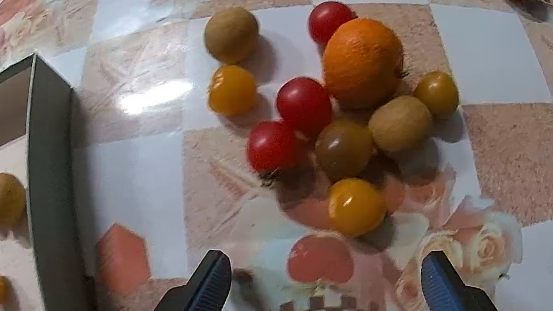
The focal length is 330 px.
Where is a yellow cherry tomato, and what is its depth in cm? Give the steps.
Location: (356, 205)
Edge pixels: (357, 178), (357, 236)
Size in pixels = 236 - 178 = 58 px
Real size ≈ 2.1 cm
Depth = focal length · real size / size in pixels = 330 · 2.1 / 58 = 11.9 cm
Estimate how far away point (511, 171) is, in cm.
14.6
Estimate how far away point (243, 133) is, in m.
0.14
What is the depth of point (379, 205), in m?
0.12
